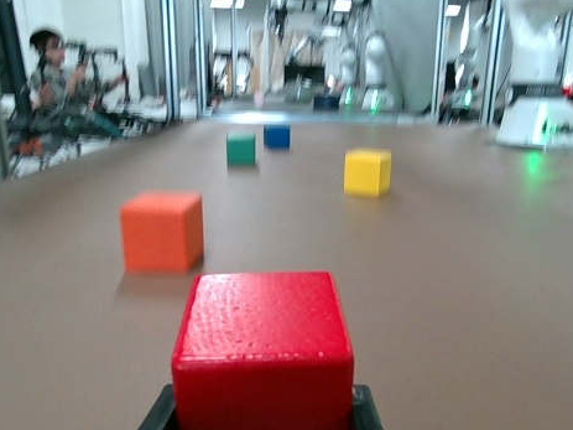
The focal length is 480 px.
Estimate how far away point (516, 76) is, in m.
1.116
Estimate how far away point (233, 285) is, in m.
0.160
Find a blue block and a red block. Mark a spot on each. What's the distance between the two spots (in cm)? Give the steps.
Blue block: pixel (276, 135), depth ≈ 104.7 cm
Red block: pixel (262, 352), depth ≈ 12.9 cm
Difference across the image ≈ 23.7 cm
Depth difference = 104.7 − 12.9 = 91.8 cm
Total distance = √(difference across the image² + depth difference²) = √(23.7² + 91.8²) = 94.8 cm
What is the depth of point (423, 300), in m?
0.320
